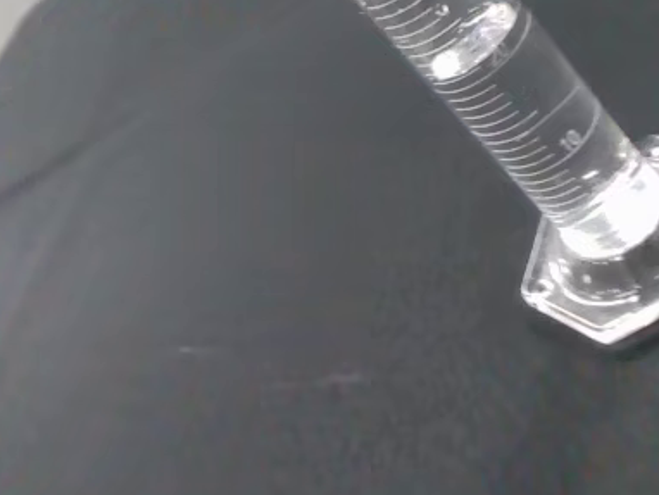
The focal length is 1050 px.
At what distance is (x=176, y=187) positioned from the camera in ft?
1.580

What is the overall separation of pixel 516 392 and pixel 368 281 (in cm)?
8.4

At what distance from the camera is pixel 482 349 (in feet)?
0.911

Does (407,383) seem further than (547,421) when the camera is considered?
Yes

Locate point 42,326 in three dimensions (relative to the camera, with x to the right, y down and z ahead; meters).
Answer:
(-0.129, 0.036, 0.483)

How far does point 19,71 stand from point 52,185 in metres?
0.258

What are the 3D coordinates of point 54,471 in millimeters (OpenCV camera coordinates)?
(-100, 82, 393)

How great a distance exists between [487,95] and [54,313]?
31.2 centimetres

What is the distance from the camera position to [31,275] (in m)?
0.535

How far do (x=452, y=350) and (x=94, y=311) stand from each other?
8.56 inches

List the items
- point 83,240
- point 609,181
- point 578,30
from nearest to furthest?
point 609,181 → point 578,30 → point 83,240

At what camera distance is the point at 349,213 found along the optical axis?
0.366 m

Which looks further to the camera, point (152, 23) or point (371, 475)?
point (152, 23)

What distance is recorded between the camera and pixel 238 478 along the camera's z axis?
0.315 meters

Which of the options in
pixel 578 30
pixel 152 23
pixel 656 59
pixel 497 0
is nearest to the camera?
pixel 497 0

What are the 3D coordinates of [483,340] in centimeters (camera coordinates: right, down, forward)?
(4.1, 2.5, 27.9)

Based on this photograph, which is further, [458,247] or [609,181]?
[458,247]

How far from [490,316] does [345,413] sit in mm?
51

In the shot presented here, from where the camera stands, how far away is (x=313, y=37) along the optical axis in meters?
0.484

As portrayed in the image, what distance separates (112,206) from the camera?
520mm

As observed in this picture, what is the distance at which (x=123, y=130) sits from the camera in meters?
0.579

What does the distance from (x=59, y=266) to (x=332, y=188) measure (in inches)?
7.41

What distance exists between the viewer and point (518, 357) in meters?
0.267
